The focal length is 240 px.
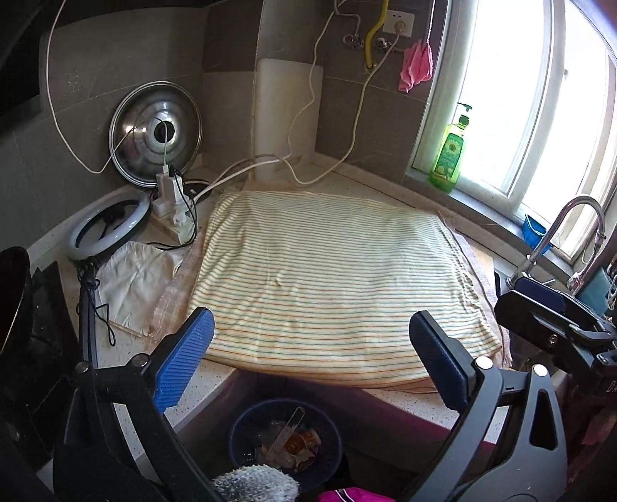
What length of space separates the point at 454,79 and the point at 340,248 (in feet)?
2.207

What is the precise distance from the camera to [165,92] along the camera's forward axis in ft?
1.513

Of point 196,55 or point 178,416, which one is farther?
point 196,55

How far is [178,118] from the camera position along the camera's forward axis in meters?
0.522

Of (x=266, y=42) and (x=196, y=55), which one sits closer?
(x=266, y=42)

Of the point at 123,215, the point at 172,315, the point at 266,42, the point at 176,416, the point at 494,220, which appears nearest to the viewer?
the point at 176,416

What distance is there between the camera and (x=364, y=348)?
0.308 m

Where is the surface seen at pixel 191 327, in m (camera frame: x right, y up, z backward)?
(-0.053, -0.037, -0.093)

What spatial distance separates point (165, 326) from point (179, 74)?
0.649 metres

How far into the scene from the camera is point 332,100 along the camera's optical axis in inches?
26.21

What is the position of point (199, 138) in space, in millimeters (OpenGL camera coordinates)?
(-341, 331, -634)

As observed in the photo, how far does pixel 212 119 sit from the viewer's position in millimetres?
605

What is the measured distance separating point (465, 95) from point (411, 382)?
0.822m

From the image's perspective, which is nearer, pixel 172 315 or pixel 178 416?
pixel 178 416

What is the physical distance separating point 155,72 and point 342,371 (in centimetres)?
78.5

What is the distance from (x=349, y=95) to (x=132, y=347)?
82.2 centimetres

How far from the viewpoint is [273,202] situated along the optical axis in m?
0.560

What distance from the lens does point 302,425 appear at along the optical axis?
0.534m

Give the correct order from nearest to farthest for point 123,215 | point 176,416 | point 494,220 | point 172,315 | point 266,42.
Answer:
point 176,416 → point 172,315 → point 266,42 → point 123,215 → point 494,220

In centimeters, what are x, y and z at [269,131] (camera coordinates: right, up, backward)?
(-10.4, 30.1, -57.5)

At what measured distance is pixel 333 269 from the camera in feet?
1.418

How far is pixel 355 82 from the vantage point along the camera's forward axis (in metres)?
0.595

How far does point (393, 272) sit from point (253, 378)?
0.369m
